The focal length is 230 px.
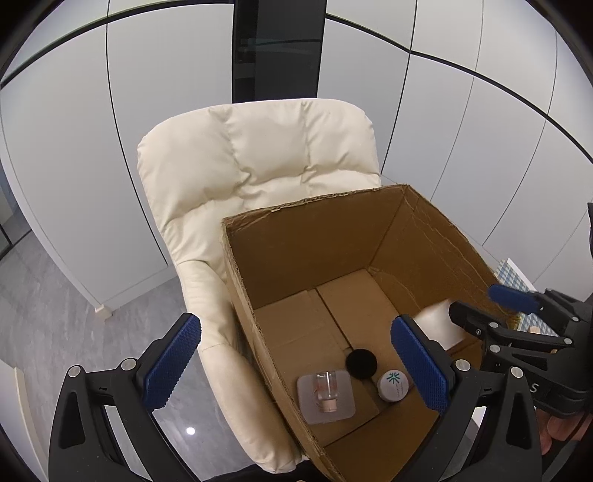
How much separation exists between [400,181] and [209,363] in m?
1.599

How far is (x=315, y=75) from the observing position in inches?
27.60

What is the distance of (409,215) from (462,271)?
130 mm

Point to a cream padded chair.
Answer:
[259, 167]

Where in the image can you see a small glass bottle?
[326, 389]

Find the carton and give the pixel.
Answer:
(437, 326)

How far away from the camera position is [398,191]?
326mm

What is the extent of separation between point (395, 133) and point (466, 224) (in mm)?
761

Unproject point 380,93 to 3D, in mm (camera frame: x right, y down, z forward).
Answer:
(476, -871, 978)

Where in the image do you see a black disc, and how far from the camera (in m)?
(361, 363), 0.328 m

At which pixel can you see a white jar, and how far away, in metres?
(393, 386), 0.294 metres

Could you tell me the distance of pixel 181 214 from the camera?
33.0 centimetres

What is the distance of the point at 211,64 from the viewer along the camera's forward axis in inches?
18.41

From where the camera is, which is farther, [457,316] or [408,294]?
[408,294]

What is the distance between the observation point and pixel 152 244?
2.436ft

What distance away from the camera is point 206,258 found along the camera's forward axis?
350 millimetres

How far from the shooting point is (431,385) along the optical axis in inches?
2.46

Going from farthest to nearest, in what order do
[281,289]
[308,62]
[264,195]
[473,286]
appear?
1. [308,62]
2. [264,195]
3. [281,289]
4. [473,286]

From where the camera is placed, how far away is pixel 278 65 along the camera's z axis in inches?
24.26

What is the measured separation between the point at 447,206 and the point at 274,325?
138.9 centimetres

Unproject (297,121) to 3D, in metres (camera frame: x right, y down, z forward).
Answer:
(0.005, -0.265, 0.414)

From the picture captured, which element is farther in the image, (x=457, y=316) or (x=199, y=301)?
(x=199, y=301)
